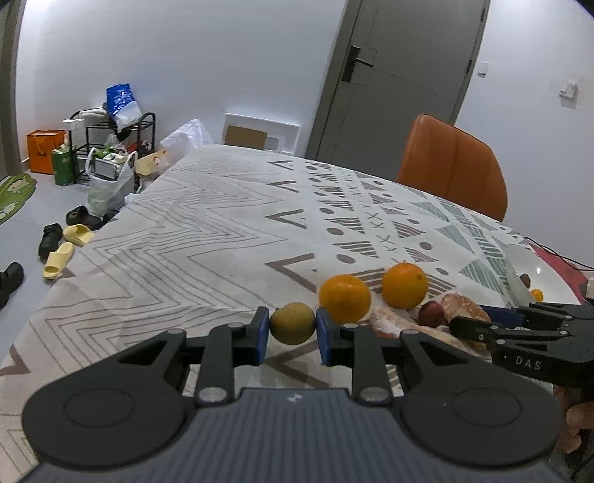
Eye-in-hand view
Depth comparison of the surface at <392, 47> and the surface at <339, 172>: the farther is the surface at <392, 47>.
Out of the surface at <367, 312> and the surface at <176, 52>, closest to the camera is the surface at <367, 312>.
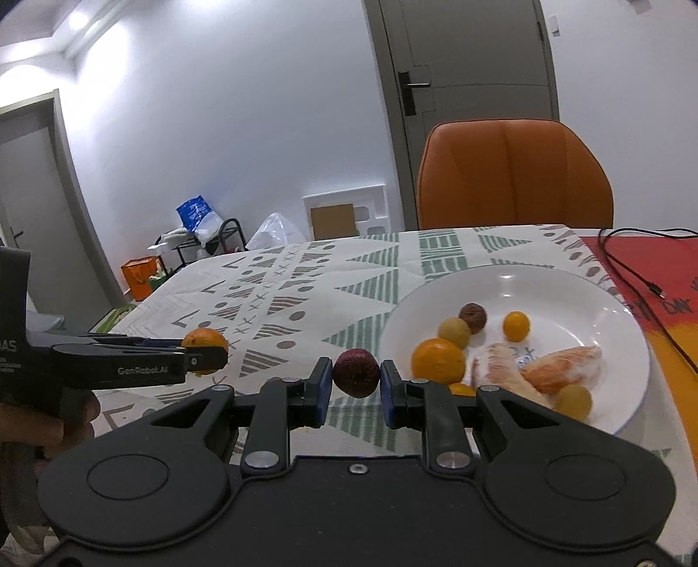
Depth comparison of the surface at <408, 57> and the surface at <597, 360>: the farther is the surface at <408, 57>.
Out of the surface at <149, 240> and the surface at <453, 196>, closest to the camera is the surface at <453, 196>.
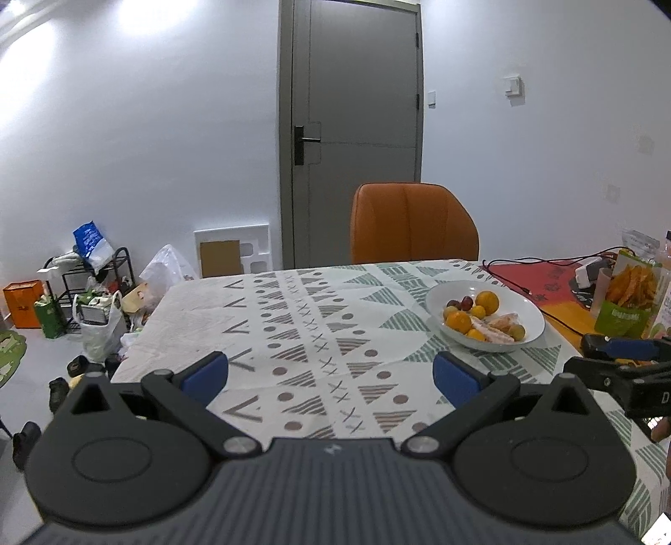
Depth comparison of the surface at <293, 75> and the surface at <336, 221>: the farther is the surface at <336, 221>.
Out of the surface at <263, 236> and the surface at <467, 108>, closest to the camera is the surface at <467, 108>.
